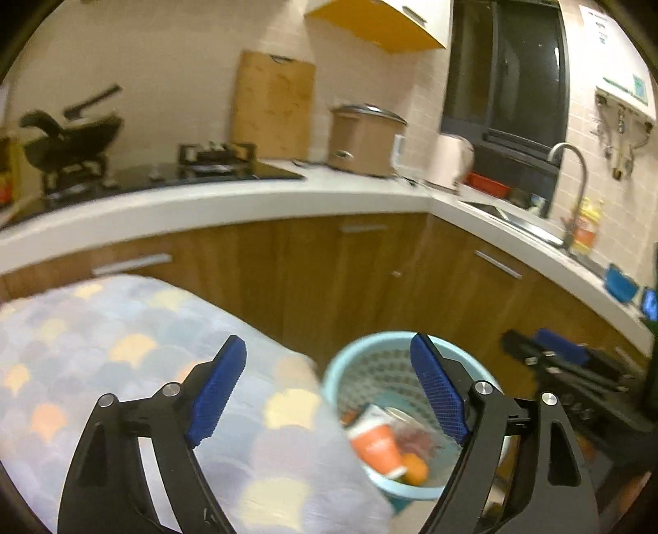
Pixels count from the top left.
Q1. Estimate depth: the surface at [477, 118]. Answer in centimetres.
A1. The surface at [477, 118] sits about 97.3 centimetres away.

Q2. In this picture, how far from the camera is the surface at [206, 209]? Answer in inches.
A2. Its depth is about 13.7 inches.

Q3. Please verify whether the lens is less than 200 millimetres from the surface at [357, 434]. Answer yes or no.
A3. No

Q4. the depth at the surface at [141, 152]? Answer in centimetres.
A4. It's about 61.4 centimetres away.

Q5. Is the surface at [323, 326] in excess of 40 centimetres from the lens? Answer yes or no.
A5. Yes

